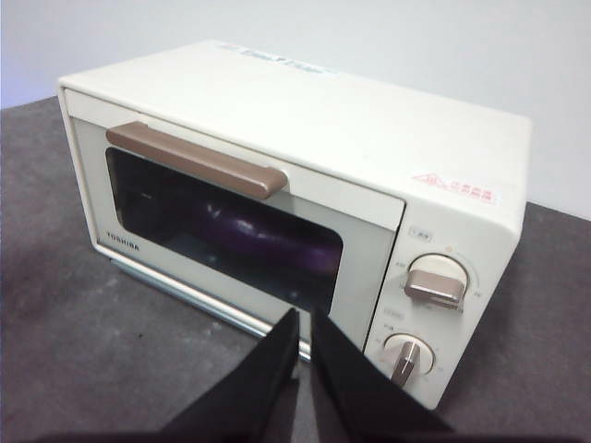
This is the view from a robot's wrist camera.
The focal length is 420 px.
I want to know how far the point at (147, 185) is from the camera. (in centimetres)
35.6
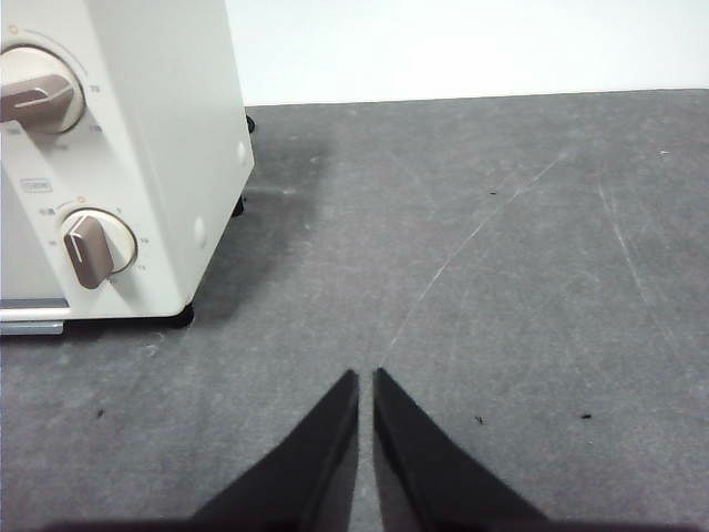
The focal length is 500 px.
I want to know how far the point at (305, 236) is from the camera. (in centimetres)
40.1
